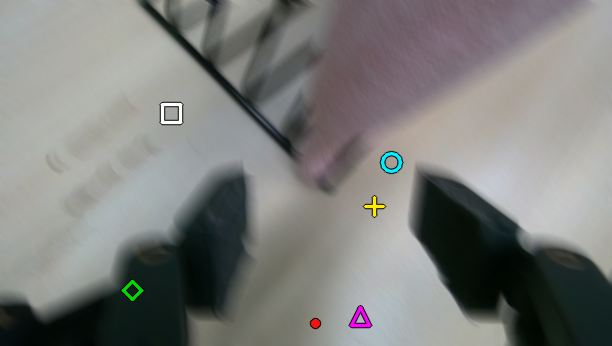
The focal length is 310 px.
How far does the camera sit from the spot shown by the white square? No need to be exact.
17 cm.
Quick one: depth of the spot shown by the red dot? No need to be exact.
15 cm.
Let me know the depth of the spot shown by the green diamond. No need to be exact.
6 cm.
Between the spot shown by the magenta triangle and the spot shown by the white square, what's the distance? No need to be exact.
14 cm.
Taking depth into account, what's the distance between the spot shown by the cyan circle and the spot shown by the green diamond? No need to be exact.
15 cm.
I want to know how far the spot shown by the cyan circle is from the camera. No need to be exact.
18 cm.
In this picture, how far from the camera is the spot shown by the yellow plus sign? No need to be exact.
17 cm.
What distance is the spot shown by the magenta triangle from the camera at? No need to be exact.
15 cm.
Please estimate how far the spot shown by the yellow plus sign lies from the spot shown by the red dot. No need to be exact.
7 cm.
